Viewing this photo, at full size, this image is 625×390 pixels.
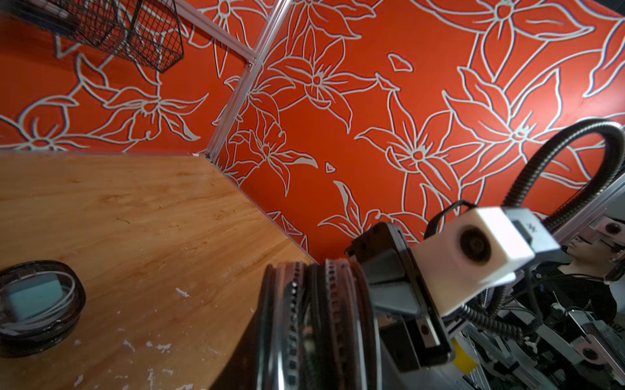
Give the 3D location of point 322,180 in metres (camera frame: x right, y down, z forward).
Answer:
(0.023, -0.027, 0.787)

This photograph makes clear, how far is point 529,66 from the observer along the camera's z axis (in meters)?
0.561

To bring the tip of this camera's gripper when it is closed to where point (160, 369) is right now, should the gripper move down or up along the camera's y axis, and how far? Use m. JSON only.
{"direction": "down", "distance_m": 0.189}

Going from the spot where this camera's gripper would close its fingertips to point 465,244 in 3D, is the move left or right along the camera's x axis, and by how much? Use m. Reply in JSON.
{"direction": "right", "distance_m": 0.091}

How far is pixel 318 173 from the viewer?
78.8 centimetres

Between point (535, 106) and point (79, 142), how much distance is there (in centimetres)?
114.8

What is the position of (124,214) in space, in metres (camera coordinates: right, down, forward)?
(-0.405, 0.051, 0.460)

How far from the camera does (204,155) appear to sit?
0.888 meters

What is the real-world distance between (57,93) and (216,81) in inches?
15.12

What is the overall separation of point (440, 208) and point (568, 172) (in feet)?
0.995

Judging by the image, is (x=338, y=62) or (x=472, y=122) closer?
(x=472, y=122)

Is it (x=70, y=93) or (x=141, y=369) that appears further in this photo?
(x=70, y=93)

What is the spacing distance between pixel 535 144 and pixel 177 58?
873 millimetres

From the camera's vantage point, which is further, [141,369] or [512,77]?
[512,77]

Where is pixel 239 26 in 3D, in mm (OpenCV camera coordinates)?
(-240, -475, 681)

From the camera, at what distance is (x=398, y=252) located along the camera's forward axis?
7.00 inches

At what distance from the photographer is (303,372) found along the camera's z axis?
0.203 ft

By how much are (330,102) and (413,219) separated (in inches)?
17.78

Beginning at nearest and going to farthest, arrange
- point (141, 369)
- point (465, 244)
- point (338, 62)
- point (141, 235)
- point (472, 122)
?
point (465, 244), point (141, 369), point (141, 235), point (472, 122), point (338, 62)

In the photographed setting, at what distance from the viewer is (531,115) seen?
22.44 inches

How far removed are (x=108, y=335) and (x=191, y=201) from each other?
347 mm

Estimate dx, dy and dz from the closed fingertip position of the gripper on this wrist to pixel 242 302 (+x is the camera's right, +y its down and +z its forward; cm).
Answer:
(-15.6, 17.5, 36.9)

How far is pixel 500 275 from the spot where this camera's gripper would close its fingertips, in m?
0.107

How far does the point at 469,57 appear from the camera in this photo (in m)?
0.602

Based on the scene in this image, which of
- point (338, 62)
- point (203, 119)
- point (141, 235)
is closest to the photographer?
point (141, 235)

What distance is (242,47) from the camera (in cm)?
72.1

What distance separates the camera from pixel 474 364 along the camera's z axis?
0.653 m
